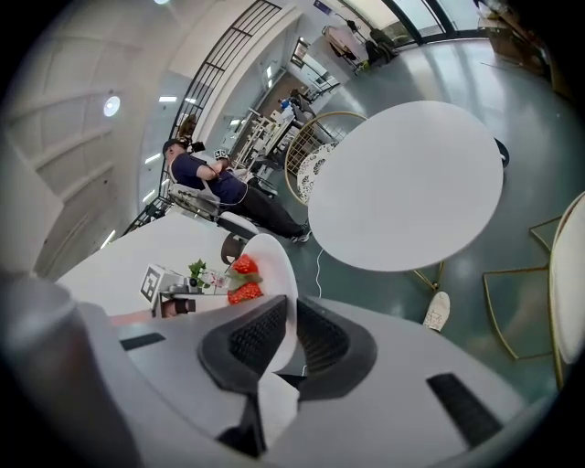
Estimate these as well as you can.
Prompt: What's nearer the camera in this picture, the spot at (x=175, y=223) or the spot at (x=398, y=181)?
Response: The spot at (x=398, y=181).

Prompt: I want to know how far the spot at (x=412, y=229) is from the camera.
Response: 0.18 m.

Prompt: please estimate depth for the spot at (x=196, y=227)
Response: 3.12 m.

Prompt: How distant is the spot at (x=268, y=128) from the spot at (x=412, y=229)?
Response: 2.68 m.

